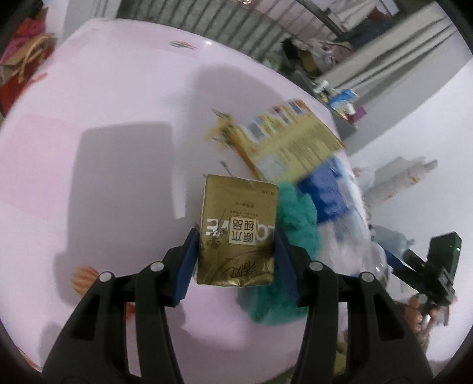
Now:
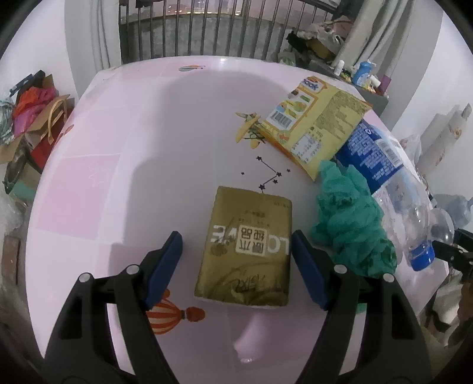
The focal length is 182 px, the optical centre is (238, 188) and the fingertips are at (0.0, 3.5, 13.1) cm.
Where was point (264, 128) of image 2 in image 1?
[236, 134]
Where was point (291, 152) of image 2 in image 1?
[255, 166]
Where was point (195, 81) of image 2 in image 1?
[182, 62]
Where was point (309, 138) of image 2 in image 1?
[276, 159]
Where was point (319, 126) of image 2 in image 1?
[289, 151]
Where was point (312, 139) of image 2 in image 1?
[279, 160]
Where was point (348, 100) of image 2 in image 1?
[325, 135]
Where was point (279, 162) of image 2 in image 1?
[241, 172]
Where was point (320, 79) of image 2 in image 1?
[306, 106]
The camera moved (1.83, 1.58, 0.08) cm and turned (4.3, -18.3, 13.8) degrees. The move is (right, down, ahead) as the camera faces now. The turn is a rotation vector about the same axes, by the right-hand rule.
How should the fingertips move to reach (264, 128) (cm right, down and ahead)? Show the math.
Match in image 1: (236, 134)
Lens distortion: too large to triangulate
Estimated depth ~ 19.3 cm
Right of the camera ~ 2.9 cm
Down from the camera ~ -6.7 cm
Offset = (right, down, depth) - fingertips = (2.9, -6.7, 19.3) - (0.0, 3.5, 13.1) = (2.9, -10.2, 6.2) cm
Between the fingers? no
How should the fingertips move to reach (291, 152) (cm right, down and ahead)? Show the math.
Match in image 1: (255, 166)
Lens distortion: too large to triangulate
Estimated depth ~ 17.4 cm
Right of the camera ~ 5.3 cm
Down from the camera ~ -3.5 cm
Offset = (right, down, depth) - fingertips = (5.3, -3.5, 17.4) - (0.0, 3.5, 13.1) = (5.3, -7.0, 4.3) cm
Between the fingers? no
